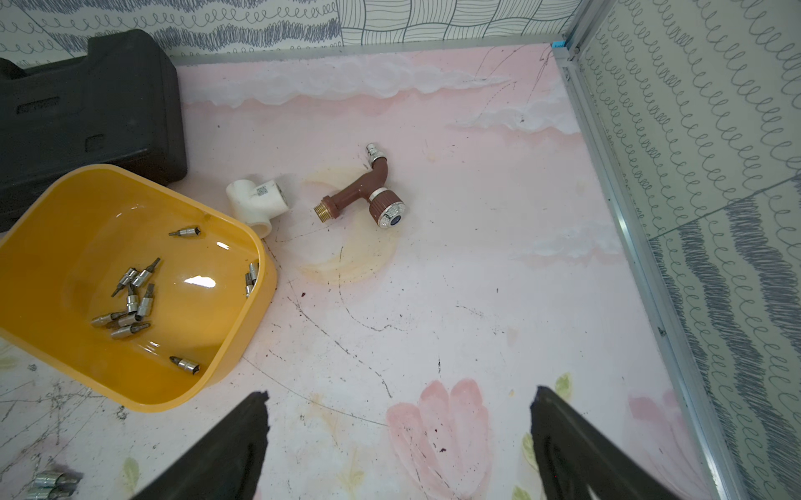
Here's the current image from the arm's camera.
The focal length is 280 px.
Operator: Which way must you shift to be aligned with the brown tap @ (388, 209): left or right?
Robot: Measured against the claw, the brown tap @ (388, 209) lies left.
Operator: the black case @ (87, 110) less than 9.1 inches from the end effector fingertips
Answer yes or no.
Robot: no
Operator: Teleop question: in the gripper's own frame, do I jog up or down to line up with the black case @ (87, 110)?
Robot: In the gripper frame, the vertical direction toward the black case @ (87, 110) is up.
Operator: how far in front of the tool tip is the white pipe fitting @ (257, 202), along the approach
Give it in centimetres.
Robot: In the pointing direction, the distance still to close between the jaws and the white pipe fitting @ (257, 202) is 23.6 centimetres.
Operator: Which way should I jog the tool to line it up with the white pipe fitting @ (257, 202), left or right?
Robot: Horizontally, the white pipe fitting @ (257, 202) is offset from the gripper to the left.
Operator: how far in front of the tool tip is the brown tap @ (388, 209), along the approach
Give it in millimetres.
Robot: Along the gripper's pointing direction, the brown tap @ (388, 209) lies ahead of the fingertips by 234 millimetres.
